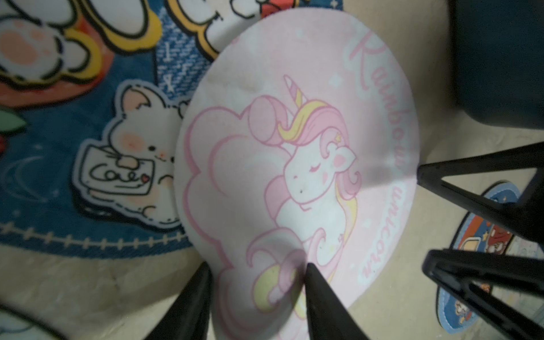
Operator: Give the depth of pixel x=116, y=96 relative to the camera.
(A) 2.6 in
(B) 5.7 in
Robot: (A) 2.6 in
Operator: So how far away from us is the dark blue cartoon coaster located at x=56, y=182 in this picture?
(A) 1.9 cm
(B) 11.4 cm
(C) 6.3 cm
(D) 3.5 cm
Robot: (C) 6.3 cm
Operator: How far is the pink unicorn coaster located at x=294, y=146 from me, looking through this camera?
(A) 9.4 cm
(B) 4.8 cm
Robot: (A) 9.4 cm
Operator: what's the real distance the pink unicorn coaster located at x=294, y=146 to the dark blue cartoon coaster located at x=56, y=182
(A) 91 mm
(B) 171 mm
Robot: (A) 91 mm
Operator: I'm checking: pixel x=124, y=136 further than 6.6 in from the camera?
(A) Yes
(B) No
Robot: (B) No
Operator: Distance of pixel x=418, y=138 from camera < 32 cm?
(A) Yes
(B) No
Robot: (A) Yes
